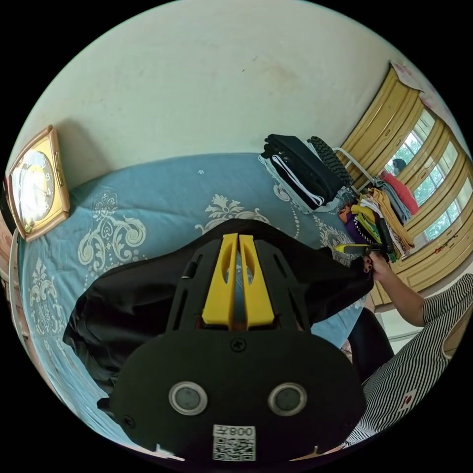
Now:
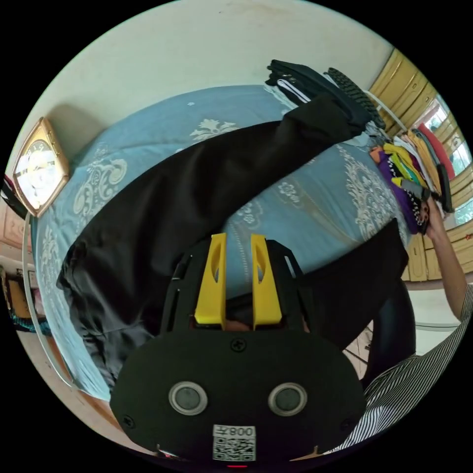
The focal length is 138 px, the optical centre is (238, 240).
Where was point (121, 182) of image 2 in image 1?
[141, 247]
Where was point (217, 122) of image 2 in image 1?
[226, 200]
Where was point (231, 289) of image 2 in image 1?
hidden
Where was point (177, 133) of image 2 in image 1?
[193, 206]
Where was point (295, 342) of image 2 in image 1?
on the gripper
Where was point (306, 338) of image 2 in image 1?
on the gripper
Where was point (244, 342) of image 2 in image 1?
on the gripper
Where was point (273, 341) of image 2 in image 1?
on the gripper
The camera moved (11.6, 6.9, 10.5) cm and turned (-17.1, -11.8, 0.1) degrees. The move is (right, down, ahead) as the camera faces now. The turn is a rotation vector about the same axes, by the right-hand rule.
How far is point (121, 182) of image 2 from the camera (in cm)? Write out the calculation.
Match in image 1: (141, 247)
Lens distortion: too large to triangulate
Estimated depth ≈ 27.4 cm
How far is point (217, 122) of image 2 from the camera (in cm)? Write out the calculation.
Match in image 1: (226, 200)
Lens distortion: too large to triangulate
Estimated depth ≈ 33.0 cm
